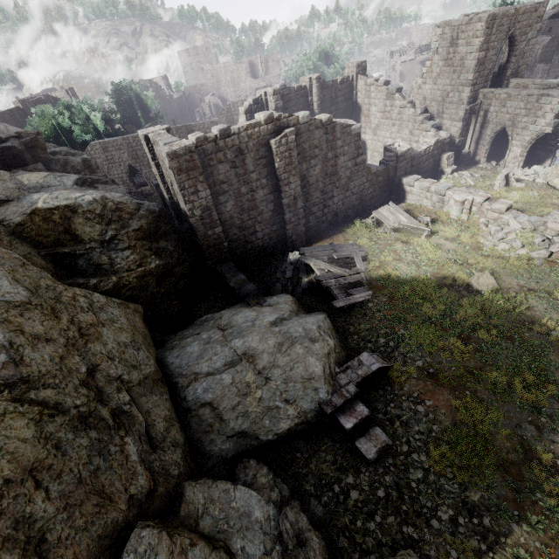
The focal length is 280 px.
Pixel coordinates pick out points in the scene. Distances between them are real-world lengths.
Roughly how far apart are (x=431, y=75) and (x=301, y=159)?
18616 millimetres

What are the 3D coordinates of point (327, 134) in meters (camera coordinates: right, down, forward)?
(2.63, -7.98, 15.42)

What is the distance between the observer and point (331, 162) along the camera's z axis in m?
16.5

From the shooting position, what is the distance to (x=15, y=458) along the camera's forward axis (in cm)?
488

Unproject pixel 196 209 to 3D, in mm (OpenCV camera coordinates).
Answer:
(-3952, -3331, 13242)

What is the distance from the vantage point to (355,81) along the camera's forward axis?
976 inches

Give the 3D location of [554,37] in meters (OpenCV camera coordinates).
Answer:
(46.65, -41.16, 47.47)

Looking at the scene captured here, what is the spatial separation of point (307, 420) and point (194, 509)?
367 centimetres

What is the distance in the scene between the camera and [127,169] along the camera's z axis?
3278cm

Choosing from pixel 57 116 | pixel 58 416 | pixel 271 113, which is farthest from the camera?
pixel 57 116

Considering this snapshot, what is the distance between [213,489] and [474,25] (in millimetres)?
30866

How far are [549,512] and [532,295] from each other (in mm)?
7948

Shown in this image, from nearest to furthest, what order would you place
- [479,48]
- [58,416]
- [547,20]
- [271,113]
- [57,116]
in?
[58,416] < [271,113] < [479,48] < [57,116] < [547,20]

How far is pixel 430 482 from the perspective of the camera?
7.21m

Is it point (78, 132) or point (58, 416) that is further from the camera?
point (78, 132)

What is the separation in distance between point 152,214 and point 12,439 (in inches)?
386

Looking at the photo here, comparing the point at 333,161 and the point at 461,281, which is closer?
the point at 461,281

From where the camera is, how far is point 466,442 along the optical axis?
776cm

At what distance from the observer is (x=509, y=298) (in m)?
11.5

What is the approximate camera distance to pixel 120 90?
47.8 metres

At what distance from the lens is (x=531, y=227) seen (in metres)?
13.9

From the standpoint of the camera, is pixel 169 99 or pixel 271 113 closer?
pixel 271 113

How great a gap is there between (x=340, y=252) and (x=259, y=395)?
8.89m
